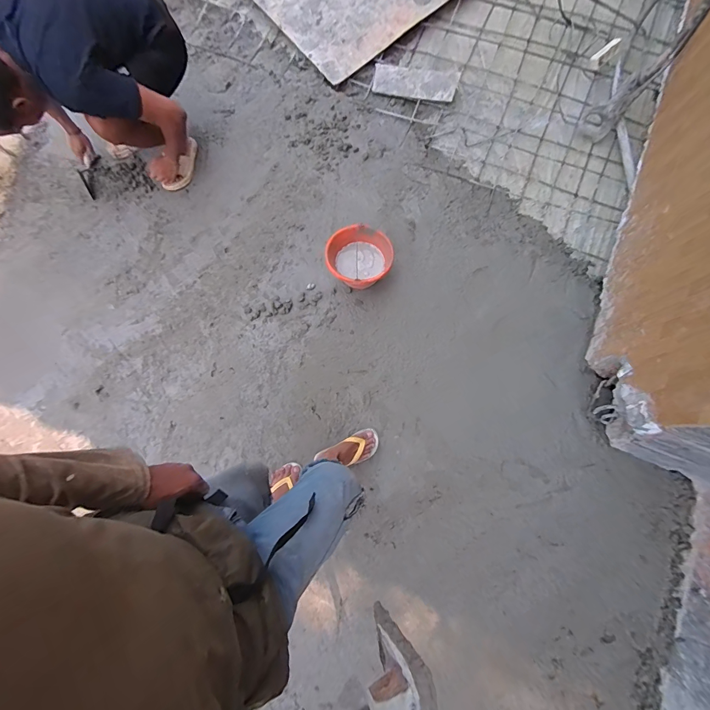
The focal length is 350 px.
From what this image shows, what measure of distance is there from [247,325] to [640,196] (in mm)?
1677

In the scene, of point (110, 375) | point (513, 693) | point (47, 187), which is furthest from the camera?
point (47, 187)

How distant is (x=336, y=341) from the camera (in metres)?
1.450

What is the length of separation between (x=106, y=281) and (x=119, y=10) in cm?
97.9

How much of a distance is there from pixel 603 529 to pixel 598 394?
0.493m

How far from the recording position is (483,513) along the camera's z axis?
4.307 ft

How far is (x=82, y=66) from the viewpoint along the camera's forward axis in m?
1.091

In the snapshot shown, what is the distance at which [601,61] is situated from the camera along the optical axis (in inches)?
70.60

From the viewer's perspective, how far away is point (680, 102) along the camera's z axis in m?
1.351

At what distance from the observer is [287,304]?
4.894 ft

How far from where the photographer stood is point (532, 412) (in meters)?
1.333

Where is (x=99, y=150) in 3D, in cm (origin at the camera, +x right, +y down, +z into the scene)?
(-122.6, -98.2, 168.3)

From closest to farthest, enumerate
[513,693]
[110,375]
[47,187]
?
[513,693] < [110,375] < [47,187]

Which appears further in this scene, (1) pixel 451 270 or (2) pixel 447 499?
(1) pixel 451 270

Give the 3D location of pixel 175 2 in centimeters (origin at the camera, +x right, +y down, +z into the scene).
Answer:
(-101.4, -199.0, 198.2)

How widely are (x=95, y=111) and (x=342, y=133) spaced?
102.2 cm

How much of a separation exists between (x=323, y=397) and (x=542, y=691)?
1.246 meters

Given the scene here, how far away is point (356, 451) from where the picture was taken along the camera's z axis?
1265mm

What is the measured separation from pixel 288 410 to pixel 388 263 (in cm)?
70.1

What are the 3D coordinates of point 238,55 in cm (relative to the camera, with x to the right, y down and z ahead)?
(-62.4, -161.3, 188.9)

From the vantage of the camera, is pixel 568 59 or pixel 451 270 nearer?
pixel 451 270

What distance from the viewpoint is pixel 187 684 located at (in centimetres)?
24.1
